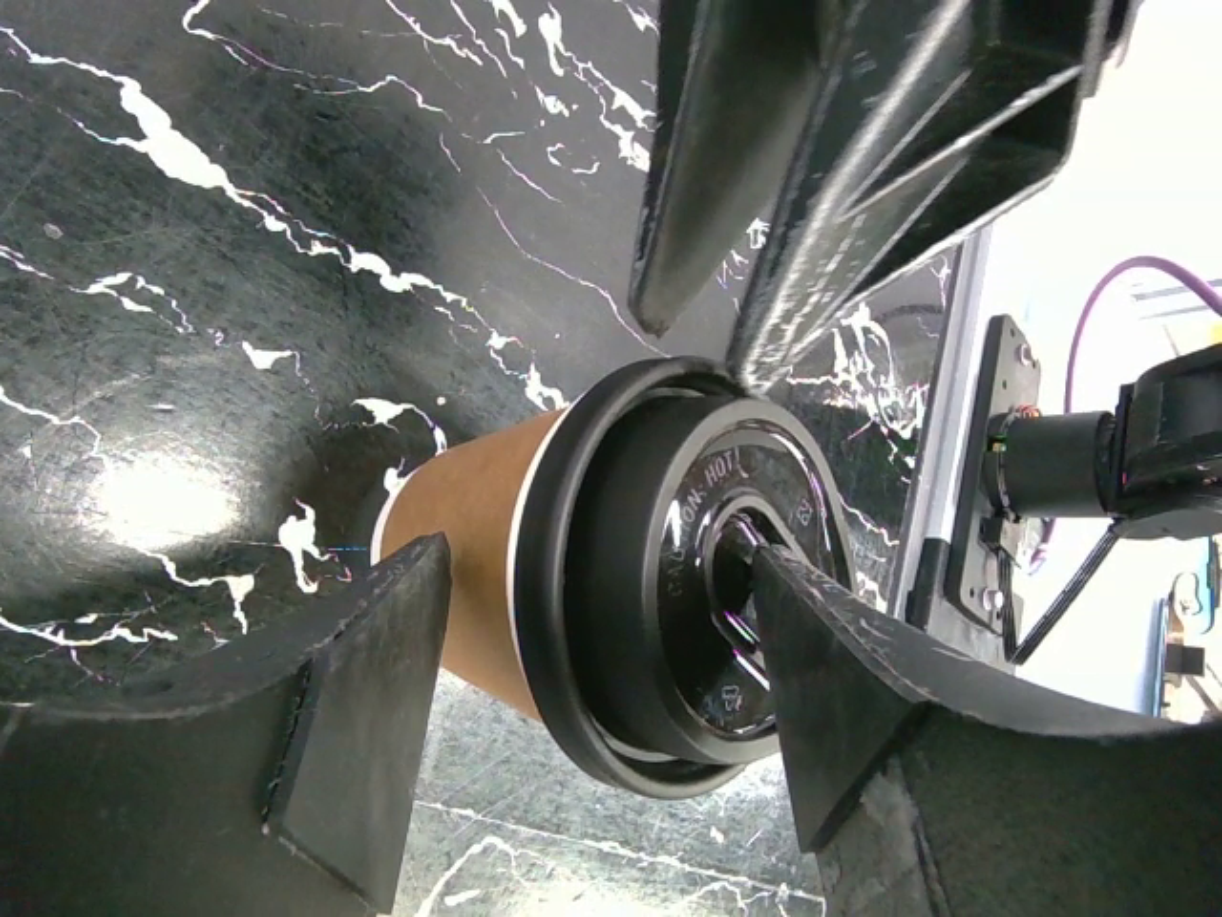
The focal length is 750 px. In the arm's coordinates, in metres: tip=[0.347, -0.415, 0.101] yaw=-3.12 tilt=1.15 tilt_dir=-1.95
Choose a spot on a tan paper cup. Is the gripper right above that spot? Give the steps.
Tan paper cup: pixel (480, 575)
Going straight down, the gripper lands at: (604, 562)
Gap right in the image ≈ -0.021 m
Gap up in the image ≈ -0.003 m
Image right, in the arm's axes = (cos(yaw), sin(yaw)) = (cos(-3.12), sin(-3.12)) = (-1.000, -0.022)
Image up, in the arm's axes = (-sin(yaw), cos(yaw)) = (0.022, -1.000)
Move = gap right × image right + gap up × image up = -0.021 × (-1.000, -0.022) + (-0.003) × (0.022, -1.000) = (0.021, 0.003) m
New position = tip + move = (0.347, -0.415) + (0.021, 0.003) = (0.368, -0.412) m
Length of the move = √(0.021² + 0.003²) = 0.021 m
Lined up (within 0.02 m)? 0.021 ≥ 0.02, so no
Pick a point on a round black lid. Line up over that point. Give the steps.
Round black lid: pixel (650, 575)
Going straight down, the gripper lands at: (604, 562)
Gap right in the image ≈ -0.012 m (measured in the arm's xy plane; from this camera angle, the point appears right of the landing spot)
Gap up in the image ≈ -0.002 m
Image right, in the arm's axes = (cos(yaw), sin(yaw)) = (cos(-3.12), sin(-3.12)) = (-1.000, -0.022)
Image up, in the arm's axes = (-sin(yaw), cos(yaw)) = (0.022, -1.000)
Move = gap right × image right + gap up × image up = -0.012 × (-1.000, -0.022) + (-0.002) × (0.022, -1.000) = (0.012, 0.002) m
New position = tip + move = (0.347, -0.415) + (0.012, 0.002) = (0.359, -0.413) m
Length of the move = √(0.012² + 0.002²) = 0.012 m
Lined up already (within 0.02 m)? 0.012 < 0.02, so yes
